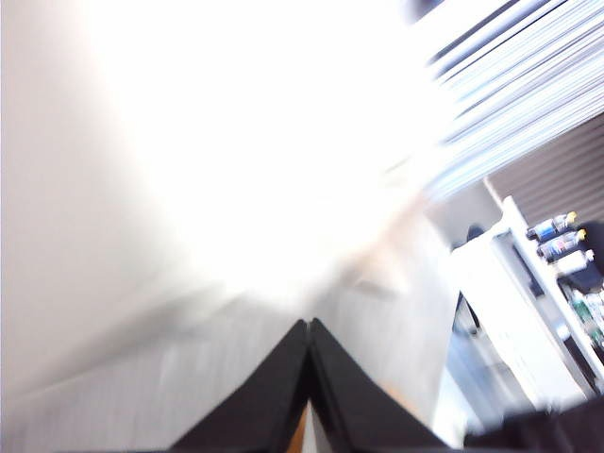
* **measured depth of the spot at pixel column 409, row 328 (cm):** 62.7
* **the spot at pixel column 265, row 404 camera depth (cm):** 7.9
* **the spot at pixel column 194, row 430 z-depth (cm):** 7.3
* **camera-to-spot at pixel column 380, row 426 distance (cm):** 7.0
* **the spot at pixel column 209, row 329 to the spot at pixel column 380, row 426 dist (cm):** 30.2
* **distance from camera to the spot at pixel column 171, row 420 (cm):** 29.0
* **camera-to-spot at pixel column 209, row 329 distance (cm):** 35.2
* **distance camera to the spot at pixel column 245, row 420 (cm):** 7.4
